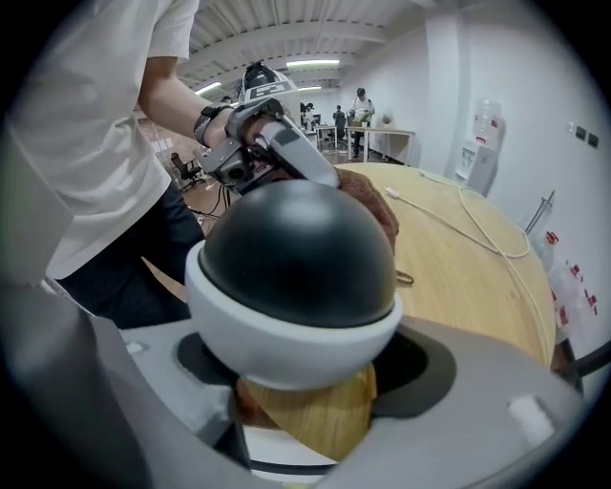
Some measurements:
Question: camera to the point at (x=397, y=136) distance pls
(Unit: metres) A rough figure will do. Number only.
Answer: 2.05

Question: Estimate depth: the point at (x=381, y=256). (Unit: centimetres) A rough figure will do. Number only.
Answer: 6

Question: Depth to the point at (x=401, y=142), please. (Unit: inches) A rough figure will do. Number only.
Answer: 80

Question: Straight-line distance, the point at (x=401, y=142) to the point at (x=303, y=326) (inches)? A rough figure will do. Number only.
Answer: 124

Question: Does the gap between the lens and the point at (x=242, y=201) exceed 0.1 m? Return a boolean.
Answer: False

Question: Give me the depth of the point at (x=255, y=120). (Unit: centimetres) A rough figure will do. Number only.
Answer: 12

